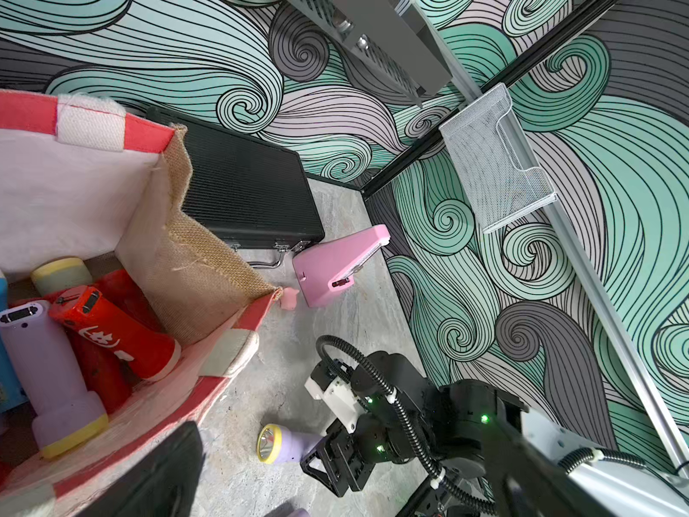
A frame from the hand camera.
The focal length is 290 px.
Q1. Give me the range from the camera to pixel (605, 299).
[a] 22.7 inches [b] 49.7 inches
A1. a

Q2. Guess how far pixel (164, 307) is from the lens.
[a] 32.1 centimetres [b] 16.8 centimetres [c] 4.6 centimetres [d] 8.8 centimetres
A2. a

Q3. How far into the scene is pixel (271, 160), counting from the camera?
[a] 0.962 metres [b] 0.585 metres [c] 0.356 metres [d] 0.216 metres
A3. b

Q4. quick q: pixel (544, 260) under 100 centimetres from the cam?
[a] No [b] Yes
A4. b

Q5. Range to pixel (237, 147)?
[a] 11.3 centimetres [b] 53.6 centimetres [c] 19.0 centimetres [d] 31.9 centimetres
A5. b

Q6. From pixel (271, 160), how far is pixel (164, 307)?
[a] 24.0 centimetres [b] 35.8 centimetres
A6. b

